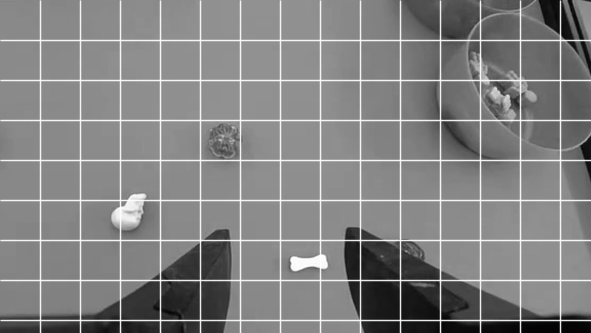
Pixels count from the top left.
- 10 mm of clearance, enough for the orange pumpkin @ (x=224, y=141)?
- no
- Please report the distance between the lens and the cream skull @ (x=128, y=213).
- Approximately 198 mm.
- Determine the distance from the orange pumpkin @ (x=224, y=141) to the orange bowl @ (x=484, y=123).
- Looks like 189 mm.
